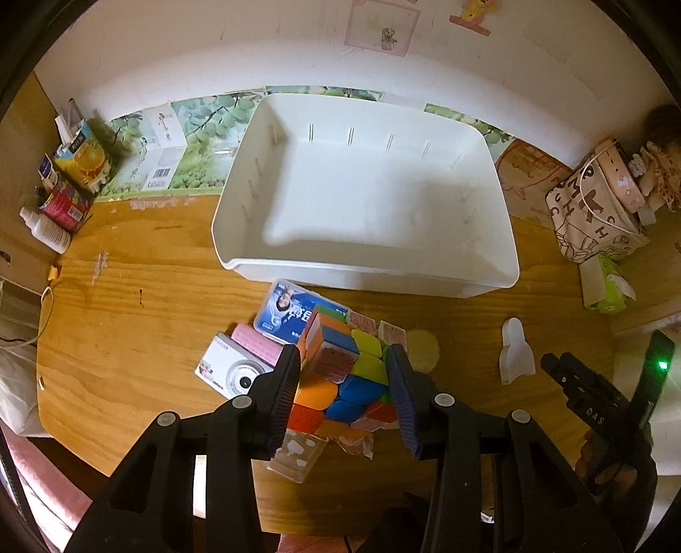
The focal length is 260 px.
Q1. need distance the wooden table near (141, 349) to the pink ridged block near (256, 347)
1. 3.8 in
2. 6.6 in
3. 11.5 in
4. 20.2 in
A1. 2

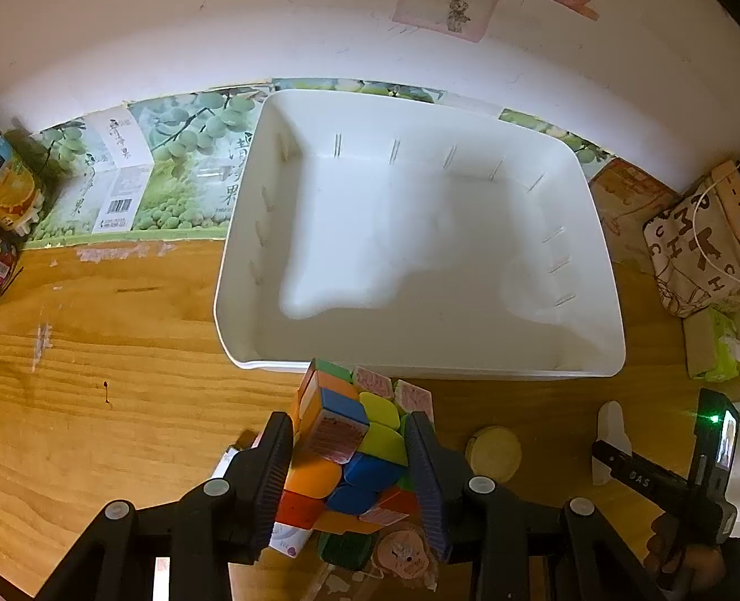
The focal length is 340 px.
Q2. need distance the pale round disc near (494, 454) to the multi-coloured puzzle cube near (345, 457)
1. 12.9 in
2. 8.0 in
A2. 2

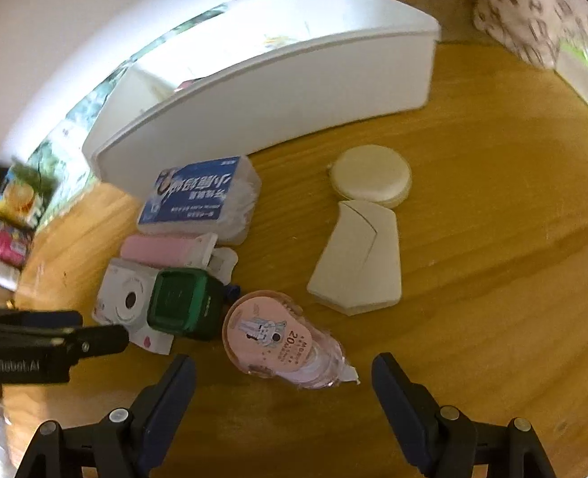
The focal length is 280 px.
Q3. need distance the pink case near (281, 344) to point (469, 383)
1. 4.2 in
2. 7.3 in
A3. 1

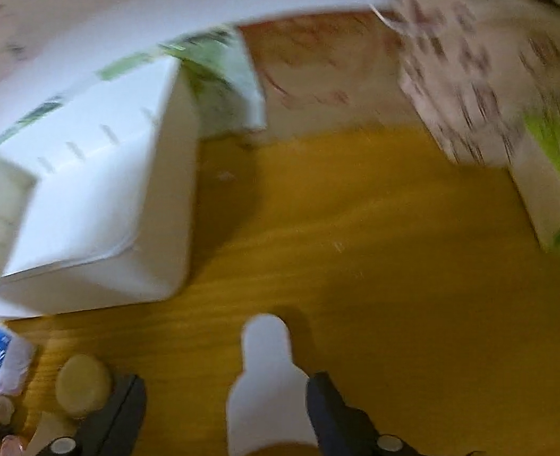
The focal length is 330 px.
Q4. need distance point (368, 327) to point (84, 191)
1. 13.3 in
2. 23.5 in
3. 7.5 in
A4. 1

